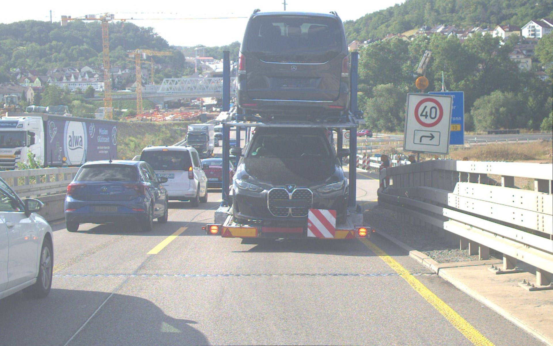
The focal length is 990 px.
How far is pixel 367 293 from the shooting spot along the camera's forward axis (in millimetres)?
10790

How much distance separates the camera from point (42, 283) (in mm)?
9795

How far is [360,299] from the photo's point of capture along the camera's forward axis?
10318mm

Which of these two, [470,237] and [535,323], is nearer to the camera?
[535,323]

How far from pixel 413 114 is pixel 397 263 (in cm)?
1369

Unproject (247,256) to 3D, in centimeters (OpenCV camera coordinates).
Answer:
(-40, 130, 1481)

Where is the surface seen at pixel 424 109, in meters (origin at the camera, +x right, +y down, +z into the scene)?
(4.11, -1.62, 27.12)

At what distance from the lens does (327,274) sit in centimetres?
1244

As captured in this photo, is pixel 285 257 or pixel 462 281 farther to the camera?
pixel 285 257

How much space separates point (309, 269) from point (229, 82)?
6.26 meters

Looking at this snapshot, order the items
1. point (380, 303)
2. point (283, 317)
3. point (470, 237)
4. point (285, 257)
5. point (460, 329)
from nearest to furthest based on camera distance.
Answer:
point (460, 329) < point (283, 317) < point (380, 303) < point (470, 237) < point (285, 257)

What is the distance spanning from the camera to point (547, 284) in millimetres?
10202

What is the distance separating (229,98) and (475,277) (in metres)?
7.95

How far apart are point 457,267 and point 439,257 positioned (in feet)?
4.71

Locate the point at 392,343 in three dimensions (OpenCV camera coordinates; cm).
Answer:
(96, 141, 803)

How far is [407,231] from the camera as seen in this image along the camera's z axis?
18.6 meters

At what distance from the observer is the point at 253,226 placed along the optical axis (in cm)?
1536

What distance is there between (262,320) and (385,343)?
1.42 metres

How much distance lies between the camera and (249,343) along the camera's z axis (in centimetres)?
783

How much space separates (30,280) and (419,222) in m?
12.2

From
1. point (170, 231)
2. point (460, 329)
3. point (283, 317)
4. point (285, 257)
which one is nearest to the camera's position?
point (460, 329)

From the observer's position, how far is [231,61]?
1833 cm

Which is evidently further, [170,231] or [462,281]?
[170,231]
